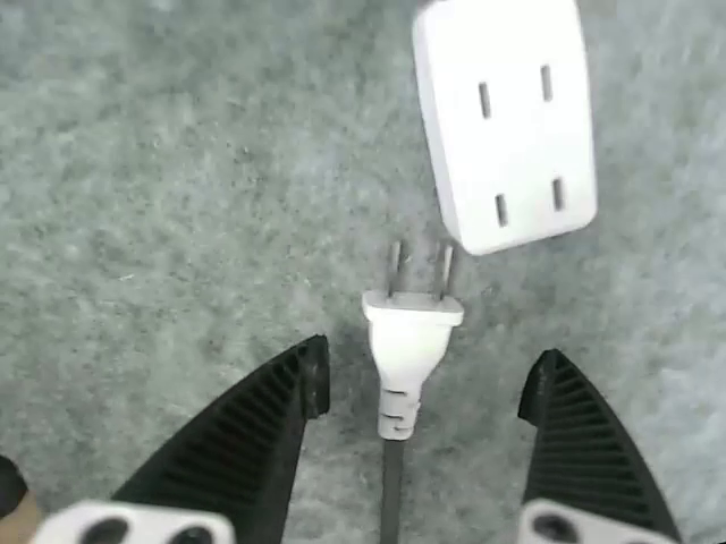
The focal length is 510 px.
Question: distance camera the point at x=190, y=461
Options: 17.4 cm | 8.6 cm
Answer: 8.6 cm

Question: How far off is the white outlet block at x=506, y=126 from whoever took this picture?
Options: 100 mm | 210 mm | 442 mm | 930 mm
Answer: 100 mm

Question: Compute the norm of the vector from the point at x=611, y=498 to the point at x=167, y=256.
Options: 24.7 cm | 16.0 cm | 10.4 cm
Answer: 10.4 cm

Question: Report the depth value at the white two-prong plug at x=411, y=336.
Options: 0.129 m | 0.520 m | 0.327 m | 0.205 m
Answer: 0.129 m

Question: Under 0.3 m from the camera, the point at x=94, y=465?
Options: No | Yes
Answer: Yes

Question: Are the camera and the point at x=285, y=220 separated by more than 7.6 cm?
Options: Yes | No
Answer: Yes

